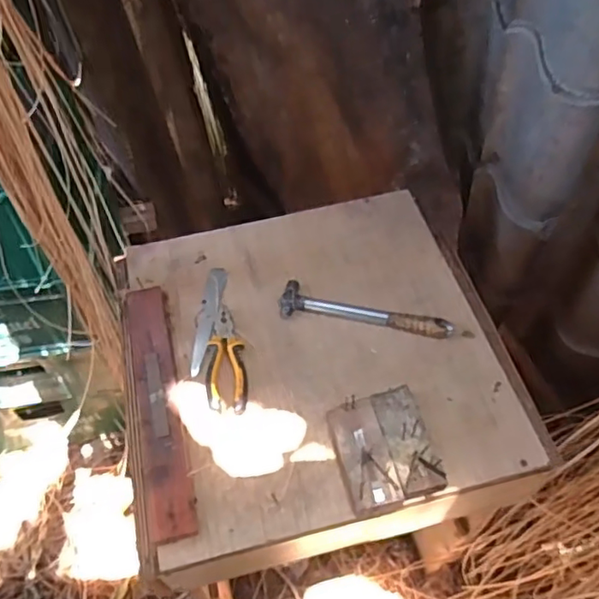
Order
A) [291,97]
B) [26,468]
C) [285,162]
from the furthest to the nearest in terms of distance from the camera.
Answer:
1. [26,468]
2. [285,162]
3. [291,97]

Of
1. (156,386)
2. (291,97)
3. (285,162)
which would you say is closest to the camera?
(156,386)

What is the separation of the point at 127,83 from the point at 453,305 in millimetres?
729

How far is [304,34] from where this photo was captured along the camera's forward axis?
0.888 m

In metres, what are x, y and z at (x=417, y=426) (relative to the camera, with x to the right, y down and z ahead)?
(0.136, 0.147, 0.659)

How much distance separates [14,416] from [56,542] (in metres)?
0.302

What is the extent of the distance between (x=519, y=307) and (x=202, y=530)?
840 mm

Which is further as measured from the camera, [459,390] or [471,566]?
[471,566]

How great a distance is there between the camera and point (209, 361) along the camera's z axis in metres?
0.744

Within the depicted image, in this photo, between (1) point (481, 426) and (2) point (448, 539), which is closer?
(1) point (481, 426)

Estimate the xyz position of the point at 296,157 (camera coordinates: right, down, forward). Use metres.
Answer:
(-0.006, -0.264, 1.057)

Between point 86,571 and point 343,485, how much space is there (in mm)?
878

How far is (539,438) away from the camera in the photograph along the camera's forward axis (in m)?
0.694

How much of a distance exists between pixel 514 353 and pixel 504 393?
57.0 cm

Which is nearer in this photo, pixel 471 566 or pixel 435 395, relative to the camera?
pixel 435 395

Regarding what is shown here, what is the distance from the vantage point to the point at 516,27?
81.2cm

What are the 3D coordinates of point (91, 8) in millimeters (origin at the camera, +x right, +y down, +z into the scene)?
(-346, -484, 947)

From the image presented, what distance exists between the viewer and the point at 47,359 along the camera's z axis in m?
1.135

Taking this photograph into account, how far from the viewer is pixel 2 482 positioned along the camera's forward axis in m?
1.371

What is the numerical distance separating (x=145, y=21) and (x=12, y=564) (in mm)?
1180

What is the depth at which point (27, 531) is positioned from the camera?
1313mm

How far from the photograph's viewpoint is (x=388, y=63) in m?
0.890

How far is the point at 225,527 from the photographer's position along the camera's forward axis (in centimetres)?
63.8
